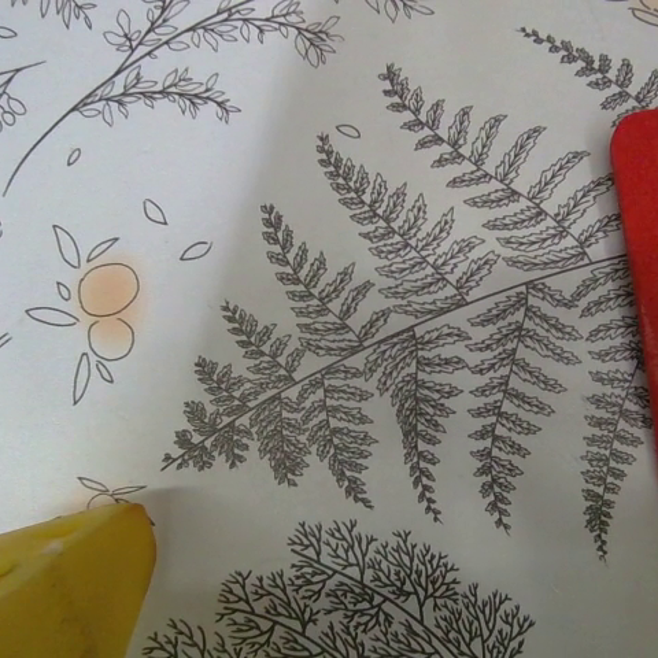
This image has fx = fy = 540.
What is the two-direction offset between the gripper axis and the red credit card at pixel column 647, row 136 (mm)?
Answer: 43 right, then 61 up
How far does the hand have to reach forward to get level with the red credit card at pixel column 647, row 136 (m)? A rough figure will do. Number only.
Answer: 0.04
